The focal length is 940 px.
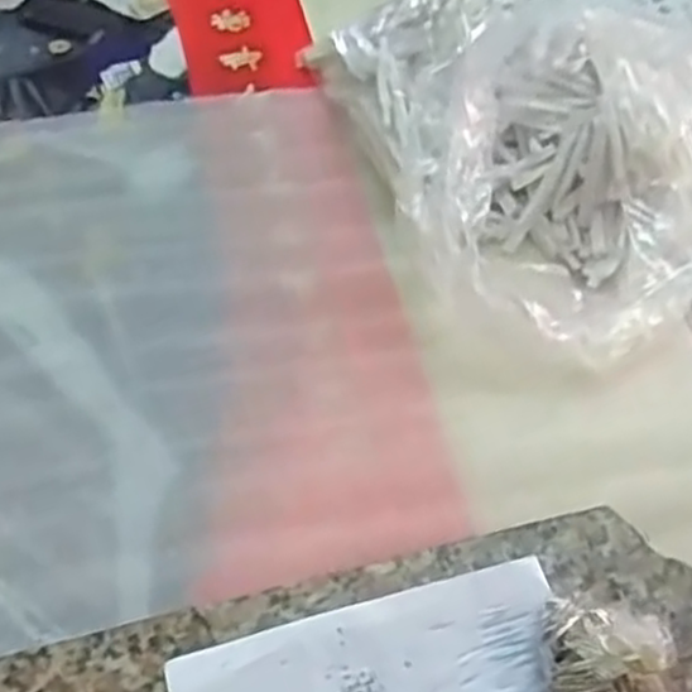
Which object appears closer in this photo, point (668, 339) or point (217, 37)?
point (668, 339)

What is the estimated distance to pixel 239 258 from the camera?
41.8cm

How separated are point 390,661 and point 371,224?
0.203 m

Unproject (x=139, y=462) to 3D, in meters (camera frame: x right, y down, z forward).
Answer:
(-0.080, 0.046, 0.361)

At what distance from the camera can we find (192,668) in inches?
11.37

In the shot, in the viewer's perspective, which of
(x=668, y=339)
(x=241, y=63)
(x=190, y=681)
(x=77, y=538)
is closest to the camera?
(x=190, y=681)

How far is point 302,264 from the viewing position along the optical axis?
0.416m

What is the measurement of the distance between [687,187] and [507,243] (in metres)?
0.077

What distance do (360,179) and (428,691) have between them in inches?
9.31

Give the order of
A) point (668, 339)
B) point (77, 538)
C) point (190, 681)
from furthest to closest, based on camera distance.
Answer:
1. point (668, 339)
2. point (77, 538)
3. point (190, 681)

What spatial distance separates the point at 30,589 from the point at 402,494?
0.140m

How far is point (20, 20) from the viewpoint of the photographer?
0.498 metres

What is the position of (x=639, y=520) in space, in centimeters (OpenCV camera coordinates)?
(11.2, 6.7, 35.1)

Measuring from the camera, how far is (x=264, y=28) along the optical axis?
498 mm

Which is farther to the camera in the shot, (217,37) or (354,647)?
(217,37)

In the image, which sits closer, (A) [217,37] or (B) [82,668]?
(B) [82,668]

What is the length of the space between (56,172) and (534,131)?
214mm

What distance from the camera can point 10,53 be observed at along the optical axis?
48.4cm

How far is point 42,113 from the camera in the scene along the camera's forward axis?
18.32 inches

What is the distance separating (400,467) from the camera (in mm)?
351

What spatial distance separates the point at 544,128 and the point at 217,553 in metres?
0.234

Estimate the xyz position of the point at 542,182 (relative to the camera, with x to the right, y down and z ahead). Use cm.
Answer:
(8.6, -7.0, 42.4)

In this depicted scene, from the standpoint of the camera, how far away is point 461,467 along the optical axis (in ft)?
1.182
